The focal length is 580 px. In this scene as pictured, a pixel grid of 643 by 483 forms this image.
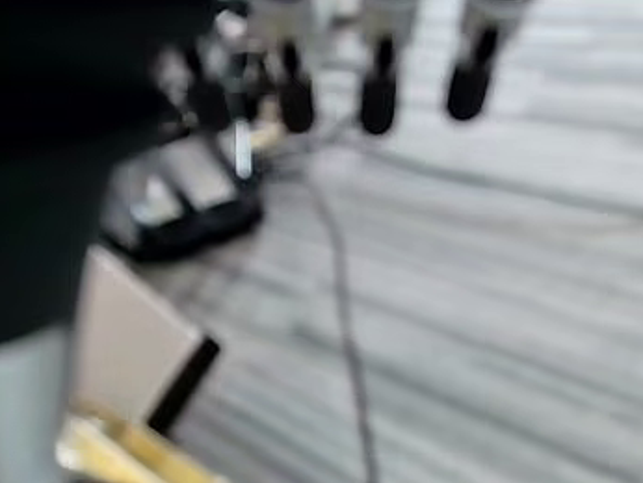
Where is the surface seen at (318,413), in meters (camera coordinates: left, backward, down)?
(0.002, -0.687, 0.197)

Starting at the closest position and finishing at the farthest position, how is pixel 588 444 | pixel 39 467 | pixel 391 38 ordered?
pixel 39 467 < pixel 391 38 < pixel 588 444

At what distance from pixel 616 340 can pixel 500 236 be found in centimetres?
18.4

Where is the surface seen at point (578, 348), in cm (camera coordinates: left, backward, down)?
(-27.2, -62.0, 11.2)

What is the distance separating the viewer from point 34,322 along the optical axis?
0.279 feet

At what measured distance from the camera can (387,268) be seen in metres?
0.772

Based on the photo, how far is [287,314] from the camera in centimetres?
78.7

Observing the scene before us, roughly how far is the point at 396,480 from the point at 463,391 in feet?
0.379

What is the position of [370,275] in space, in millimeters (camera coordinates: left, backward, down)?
(-66, -773, 44)

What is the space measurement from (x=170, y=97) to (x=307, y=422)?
0.650 meters

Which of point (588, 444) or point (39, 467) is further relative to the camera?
point (588, 444)

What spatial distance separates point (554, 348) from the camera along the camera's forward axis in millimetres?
629

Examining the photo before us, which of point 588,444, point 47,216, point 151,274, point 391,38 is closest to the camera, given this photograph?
point 47,216

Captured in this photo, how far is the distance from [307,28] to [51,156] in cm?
8.8

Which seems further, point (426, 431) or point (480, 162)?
point (480, 162)

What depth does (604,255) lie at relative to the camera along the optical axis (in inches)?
26.38

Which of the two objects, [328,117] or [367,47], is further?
[328,117]

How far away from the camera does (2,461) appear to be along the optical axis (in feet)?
0.323

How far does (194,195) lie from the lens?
915mm

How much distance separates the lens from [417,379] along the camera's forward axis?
666mm

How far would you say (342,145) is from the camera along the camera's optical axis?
3.090 feet

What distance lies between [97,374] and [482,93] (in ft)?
2.137

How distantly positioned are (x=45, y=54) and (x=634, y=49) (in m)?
0.947
